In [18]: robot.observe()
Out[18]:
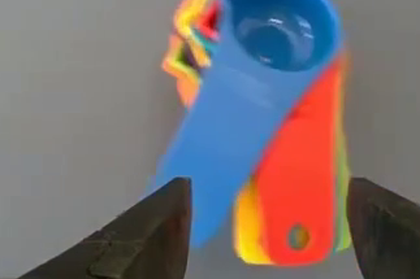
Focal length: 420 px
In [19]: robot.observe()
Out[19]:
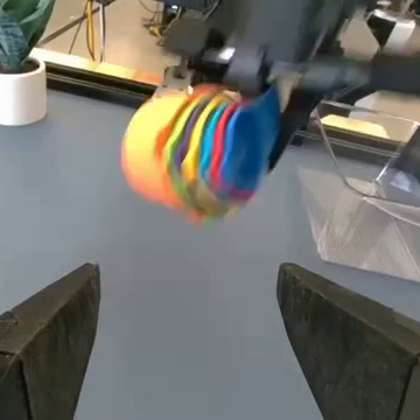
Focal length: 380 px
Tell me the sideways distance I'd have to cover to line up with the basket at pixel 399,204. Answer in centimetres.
20.6 cm to the right
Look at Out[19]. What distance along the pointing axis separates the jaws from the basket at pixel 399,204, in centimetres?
22.1 cm
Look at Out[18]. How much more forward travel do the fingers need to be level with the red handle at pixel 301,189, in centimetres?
4.9 cm
